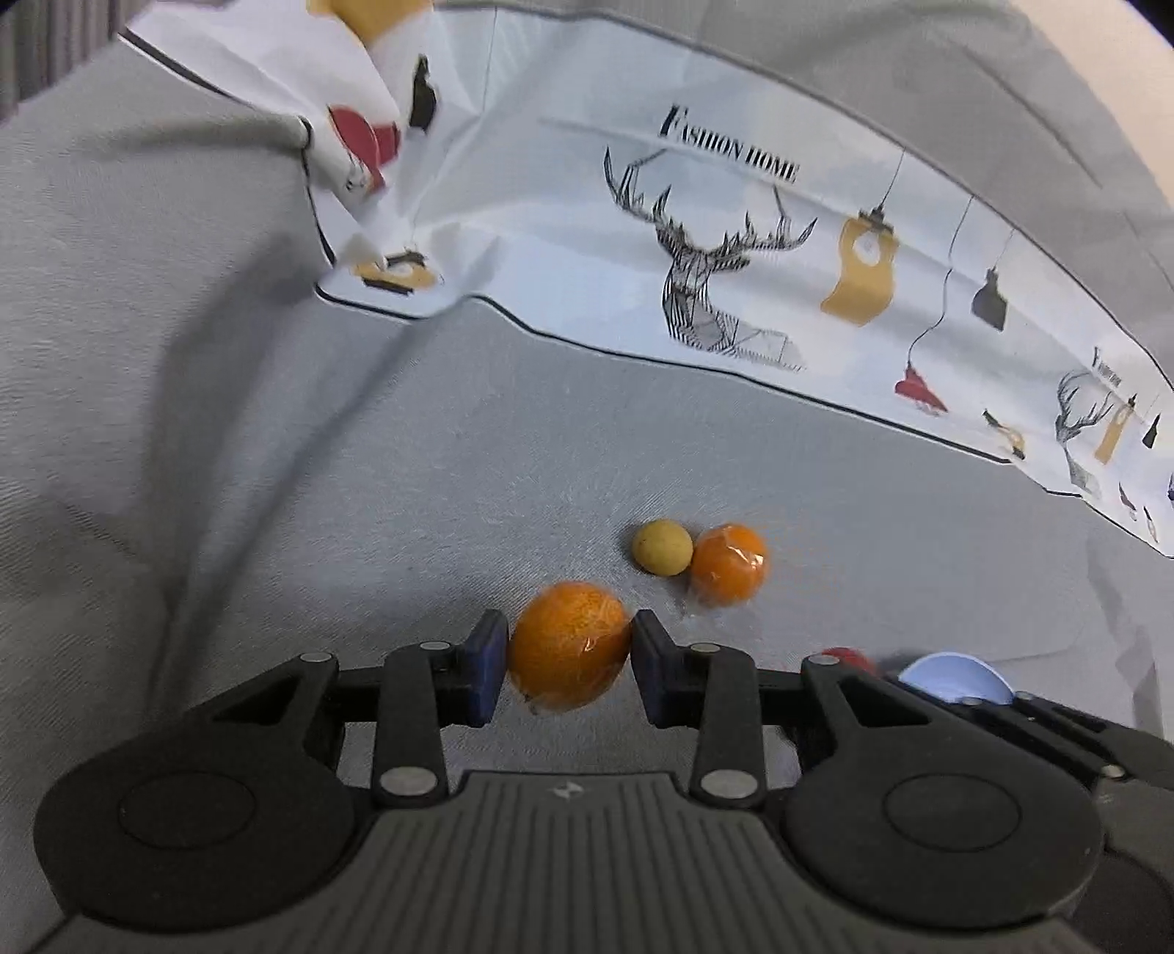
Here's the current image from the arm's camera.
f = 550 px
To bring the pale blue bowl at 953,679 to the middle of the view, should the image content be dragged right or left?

Left.

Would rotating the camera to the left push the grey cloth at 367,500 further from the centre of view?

No.

